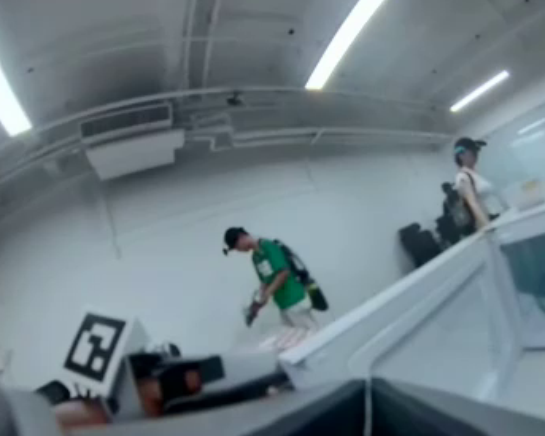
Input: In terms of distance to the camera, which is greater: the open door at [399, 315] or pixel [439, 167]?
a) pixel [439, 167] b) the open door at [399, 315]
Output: a)
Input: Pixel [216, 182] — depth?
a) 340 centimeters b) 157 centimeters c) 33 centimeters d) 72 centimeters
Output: a)
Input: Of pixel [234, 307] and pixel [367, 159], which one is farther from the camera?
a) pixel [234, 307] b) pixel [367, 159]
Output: b)
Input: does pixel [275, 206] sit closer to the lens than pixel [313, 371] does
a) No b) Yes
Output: a)
